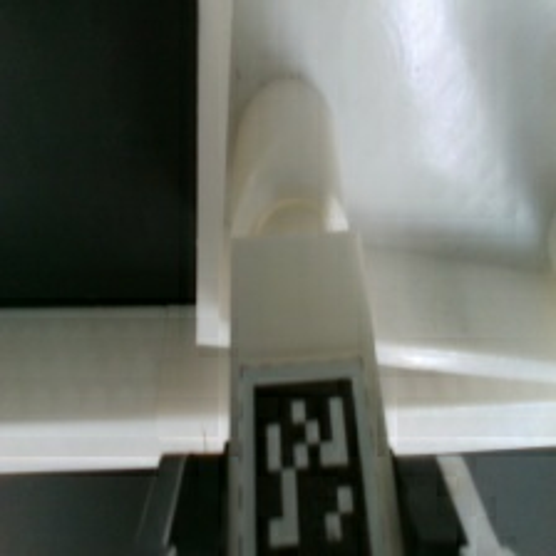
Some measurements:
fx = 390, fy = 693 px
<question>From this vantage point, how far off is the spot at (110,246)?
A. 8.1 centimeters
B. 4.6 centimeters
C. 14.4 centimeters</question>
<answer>C. 14.4 centimeters</answer>
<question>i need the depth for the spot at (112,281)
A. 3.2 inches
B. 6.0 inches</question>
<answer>B. 6.0 inches</answer>
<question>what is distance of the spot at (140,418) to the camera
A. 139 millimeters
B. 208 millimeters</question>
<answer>A. 139 millimeters</answer>
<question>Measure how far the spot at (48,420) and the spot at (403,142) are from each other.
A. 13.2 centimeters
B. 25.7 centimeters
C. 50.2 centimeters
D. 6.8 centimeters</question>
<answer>A. 13.2 centimeters</answer>
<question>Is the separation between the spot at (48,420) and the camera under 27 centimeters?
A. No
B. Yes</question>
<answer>B. Yes</answer>
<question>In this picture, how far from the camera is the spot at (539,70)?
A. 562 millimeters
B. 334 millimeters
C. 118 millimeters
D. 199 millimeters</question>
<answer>C. 118 millimeters</answer>
